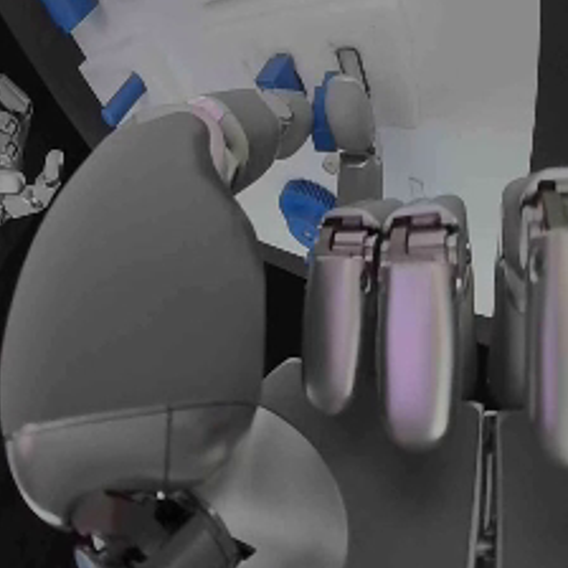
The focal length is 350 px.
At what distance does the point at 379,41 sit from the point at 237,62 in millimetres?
85

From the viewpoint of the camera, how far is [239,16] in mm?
150

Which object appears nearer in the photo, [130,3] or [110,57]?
[130,3]

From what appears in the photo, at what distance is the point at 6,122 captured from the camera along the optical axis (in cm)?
23.9

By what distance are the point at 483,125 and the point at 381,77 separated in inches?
1.96

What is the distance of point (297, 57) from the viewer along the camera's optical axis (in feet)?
0.466

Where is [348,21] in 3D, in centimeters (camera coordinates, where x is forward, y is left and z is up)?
(11.5, -2.5, 8.1)

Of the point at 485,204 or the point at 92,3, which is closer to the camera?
the point at 485,204

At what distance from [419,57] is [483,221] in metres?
0.091

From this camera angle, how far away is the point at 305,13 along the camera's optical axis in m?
0.123

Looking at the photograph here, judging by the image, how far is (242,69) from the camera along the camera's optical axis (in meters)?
0.170

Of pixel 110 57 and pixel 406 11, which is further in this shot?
pixel 110 57

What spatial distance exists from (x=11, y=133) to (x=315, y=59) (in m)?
0.287

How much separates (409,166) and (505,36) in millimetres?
81

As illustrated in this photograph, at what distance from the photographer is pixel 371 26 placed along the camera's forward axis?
0.364 feet

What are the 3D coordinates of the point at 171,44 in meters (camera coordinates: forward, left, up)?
(0.197, 0.079, 0.125)

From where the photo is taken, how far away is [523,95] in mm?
105

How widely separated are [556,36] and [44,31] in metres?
0.493

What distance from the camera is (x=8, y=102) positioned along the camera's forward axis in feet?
0.791

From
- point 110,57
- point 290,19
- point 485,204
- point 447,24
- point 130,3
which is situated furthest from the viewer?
point 110,57

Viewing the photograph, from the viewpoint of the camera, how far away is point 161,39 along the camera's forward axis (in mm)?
200

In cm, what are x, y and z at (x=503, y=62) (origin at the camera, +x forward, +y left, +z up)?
(10.0, -8.4, 6.3)

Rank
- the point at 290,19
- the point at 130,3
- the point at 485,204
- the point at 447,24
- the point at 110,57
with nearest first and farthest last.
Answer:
1. the point at 447,24
2. the point at 290,19
3. the point at 485,204
4. the point at 130,3
5. the point at 110,57
